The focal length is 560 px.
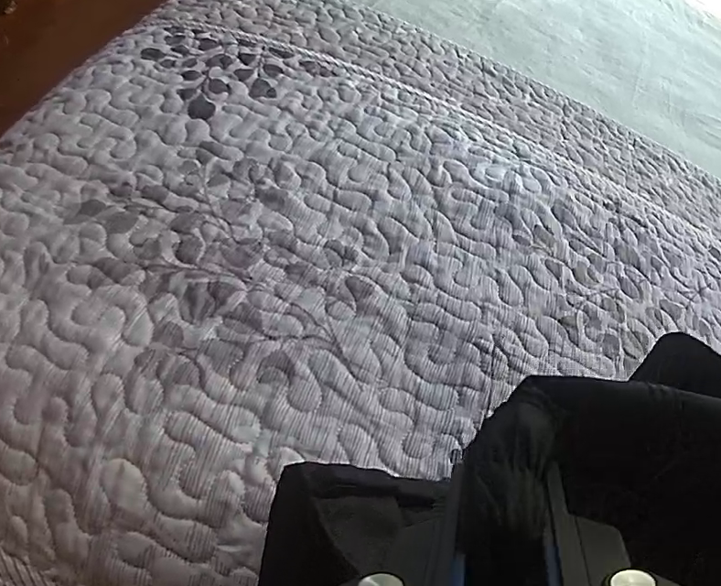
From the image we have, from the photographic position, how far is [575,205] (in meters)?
0.47

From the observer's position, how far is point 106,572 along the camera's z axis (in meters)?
0.22

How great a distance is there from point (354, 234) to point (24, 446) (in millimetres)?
252

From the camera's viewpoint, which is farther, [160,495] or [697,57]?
[697,57]

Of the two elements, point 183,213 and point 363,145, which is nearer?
point 183,213

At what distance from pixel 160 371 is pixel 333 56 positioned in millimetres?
366

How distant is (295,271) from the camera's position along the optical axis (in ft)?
1.15

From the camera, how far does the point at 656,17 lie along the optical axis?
931 millimetres

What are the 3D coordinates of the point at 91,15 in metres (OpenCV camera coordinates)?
(-0.817, -0.781, 1.341)

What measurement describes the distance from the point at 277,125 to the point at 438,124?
0.15 m

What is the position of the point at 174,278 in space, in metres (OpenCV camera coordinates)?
(-0.114, -0.010, 0.327)

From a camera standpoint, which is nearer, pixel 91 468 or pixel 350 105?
pixel 91 468

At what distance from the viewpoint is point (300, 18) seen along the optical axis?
1.820 ft

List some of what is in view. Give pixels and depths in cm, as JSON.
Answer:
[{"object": "lilac quilted leaf-print bedspread", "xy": [209, 279], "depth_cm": 33.2}]

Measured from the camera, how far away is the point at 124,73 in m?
0.44

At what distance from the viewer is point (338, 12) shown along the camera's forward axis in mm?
579

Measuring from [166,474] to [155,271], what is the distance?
127 mm

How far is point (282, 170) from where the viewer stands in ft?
1.34
